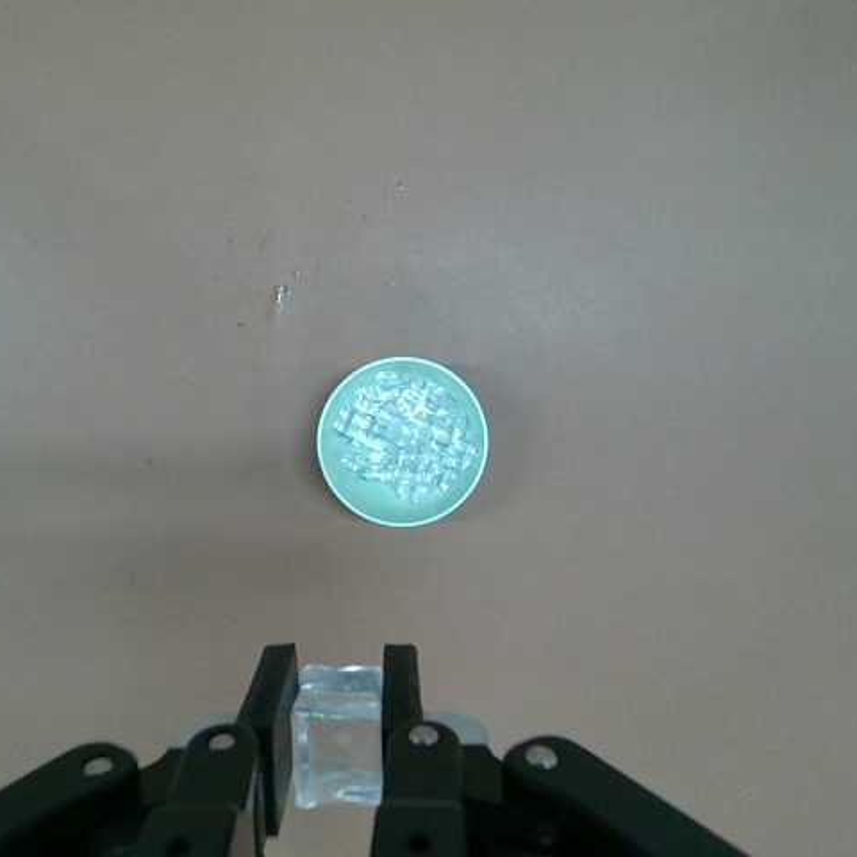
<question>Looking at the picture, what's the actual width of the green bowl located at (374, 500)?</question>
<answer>13.5 cm</answer>
